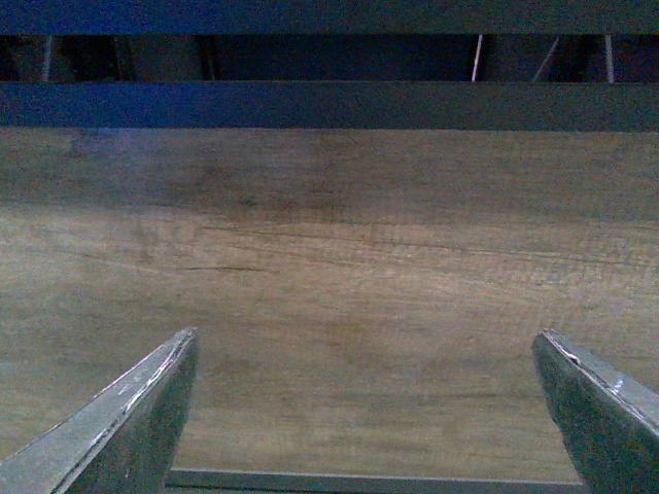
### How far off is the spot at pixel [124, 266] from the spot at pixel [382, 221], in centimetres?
19.7 centimetres

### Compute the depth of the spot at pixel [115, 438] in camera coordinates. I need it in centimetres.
6.7 centimetres

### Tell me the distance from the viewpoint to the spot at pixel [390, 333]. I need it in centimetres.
33.0 centimetres

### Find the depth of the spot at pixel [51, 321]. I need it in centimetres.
33.8 centimetres

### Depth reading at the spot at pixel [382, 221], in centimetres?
28.4 centimetres

